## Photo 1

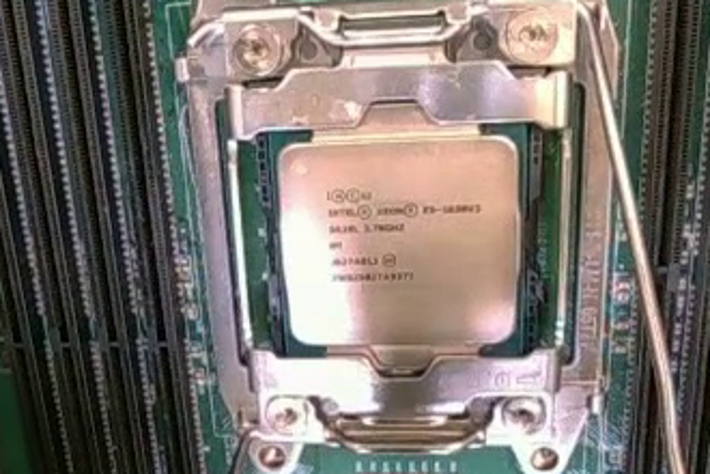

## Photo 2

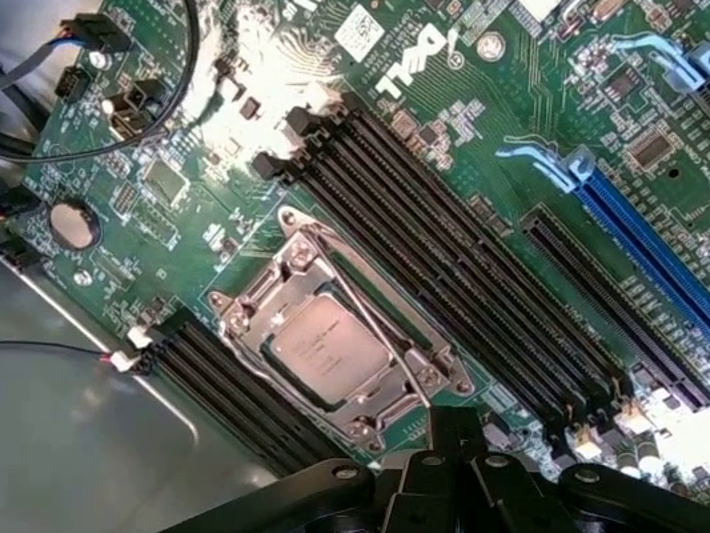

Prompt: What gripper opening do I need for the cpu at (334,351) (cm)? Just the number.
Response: 4.0

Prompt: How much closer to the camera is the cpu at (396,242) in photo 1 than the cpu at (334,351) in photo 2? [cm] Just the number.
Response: 5.7

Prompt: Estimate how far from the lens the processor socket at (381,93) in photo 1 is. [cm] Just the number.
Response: 14.7

